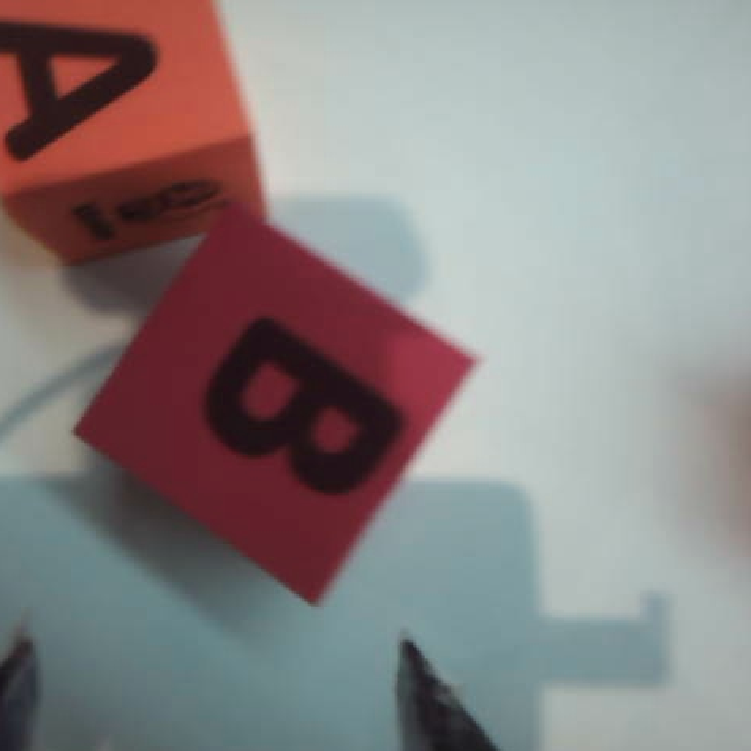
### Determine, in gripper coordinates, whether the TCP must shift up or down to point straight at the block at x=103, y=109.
Shift up.

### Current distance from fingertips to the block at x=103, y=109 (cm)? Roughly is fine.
About 9 cm straight-line.

